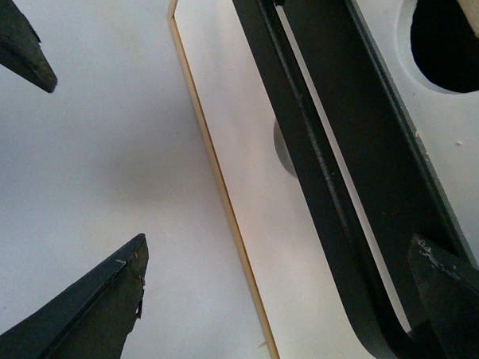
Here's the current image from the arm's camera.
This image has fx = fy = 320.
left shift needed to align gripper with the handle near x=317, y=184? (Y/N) N
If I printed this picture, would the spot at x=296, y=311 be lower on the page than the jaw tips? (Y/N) Y
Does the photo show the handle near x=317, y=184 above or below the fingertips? above
